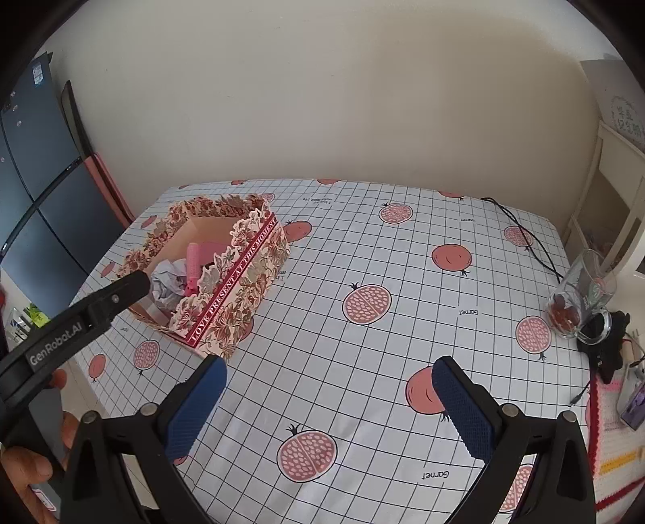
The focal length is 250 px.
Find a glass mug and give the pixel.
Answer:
[581,298]

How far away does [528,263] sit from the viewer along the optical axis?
0.330 metres

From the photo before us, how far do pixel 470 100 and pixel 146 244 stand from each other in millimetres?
693

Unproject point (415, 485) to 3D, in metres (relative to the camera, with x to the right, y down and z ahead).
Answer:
(0.093, 0.214, 0.187)

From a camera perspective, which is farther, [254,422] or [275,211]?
[275,211]

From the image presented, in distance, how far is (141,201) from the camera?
114.1 cm

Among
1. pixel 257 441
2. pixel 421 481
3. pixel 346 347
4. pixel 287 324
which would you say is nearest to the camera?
pixel 421 481

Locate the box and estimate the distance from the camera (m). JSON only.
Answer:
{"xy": [242, 274], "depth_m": 0.315}

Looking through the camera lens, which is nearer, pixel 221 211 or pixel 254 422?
pixel 254 422

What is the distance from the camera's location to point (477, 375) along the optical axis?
0.816 ft

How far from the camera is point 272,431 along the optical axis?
251 mm

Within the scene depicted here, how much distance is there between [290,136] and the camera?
57.7 cm

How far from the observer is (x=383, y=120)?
1.516ft

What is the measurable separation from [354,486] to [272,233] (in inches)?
13.93

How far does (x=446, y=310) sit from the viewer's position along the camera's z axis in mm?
314

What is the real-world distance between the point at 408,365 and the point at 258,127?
686mm

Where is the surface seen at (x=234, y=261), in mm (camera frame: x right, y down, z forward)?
(-118, -29, 301)

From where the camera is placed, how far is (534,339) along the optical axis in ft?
0.830

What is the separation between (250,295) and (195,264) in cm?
12.8
